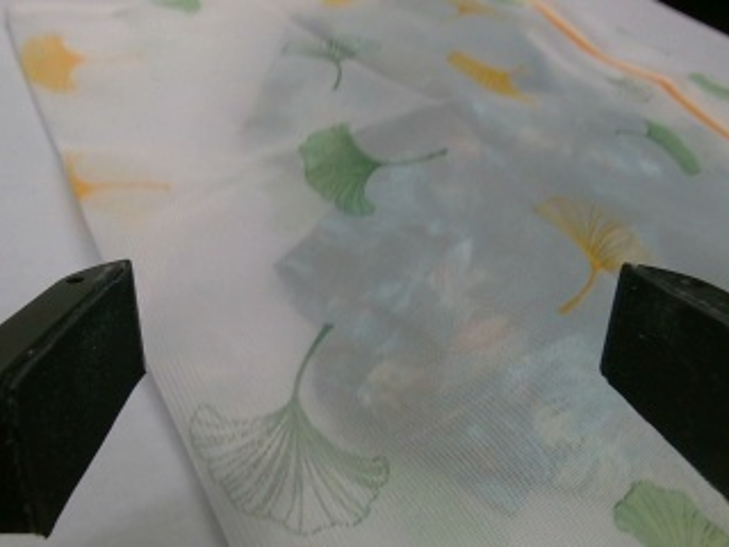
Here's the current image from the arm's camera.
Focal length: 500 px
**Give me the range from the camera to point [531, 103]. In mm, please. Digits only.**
285

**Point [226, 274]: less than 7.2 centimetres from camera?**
No.

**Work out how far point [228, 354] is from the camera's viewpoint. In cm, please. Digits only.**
15.2

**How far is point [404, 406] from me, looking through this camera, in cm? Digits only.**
15.1

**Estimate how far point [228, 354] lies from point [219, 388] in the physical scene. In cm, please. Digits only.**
1.2

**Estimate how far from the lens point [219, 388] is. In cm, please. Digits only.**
14.3

